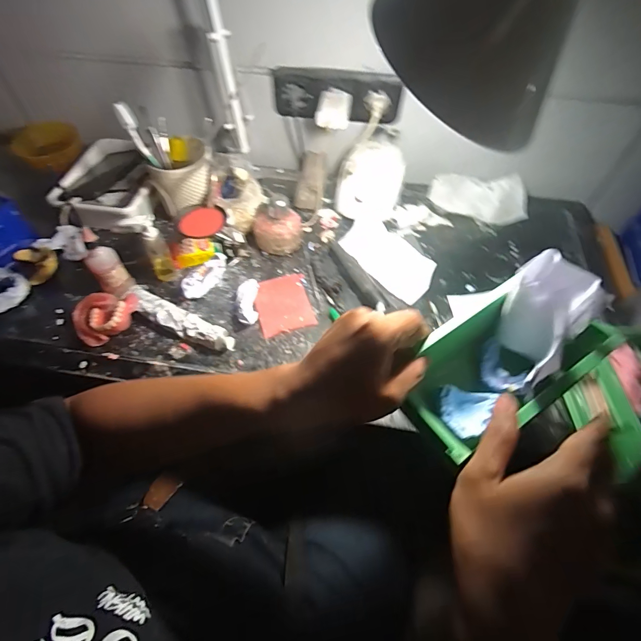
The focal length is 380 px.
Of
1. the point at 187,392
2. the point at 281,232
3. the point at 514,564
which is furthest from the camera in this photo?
the point at 281,232

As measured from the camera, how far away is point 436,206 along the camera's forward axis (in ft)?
2.183

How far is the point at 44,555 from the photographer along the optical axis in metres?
0.295

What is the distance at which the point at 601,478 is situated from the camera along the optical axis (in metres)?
0.224

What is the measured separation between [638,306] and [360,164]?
1.596 feet

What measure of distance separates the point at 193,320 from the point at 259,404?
0.809 ft

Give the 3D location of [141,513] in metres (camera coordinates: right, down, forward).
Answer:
(-0.237, 0.257, 0.503)

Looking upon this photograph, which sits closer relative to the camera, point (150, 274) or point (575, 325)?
point (575, 325)

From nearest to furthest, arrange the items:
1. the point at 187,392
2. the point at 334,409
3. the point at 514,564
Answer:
the point at 514,564 → the point at 334,409 → the point at 187,392

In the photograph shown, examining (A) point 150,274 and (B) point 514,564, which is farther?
(A) point 150,274

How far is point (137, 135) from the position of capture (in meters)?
0.539

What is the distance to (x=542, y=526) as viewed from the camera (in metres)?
0.214

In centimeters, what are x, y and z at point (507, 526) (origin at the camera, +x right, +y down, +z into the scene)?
(11.0, 12.1, 22.2)

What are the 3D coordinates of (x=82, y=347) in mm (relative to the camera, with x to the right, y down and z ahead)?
(-320, 37, 511)

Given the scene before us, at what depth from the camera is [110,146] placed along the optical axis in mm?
680

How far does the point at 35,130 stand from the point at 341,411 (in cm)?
76.3

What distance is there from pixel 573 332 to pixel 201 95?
702 mm

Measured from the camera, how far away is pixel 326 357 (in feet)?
0.982

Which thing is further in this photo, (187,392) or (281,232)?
(281,232)

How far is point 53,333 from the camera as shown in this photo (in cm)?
51.9

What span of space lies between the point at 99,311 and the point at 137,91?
43.9 centimetres

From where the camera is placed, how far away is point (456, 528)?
24.1cm

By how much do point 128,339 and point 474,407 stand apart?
44.3cm
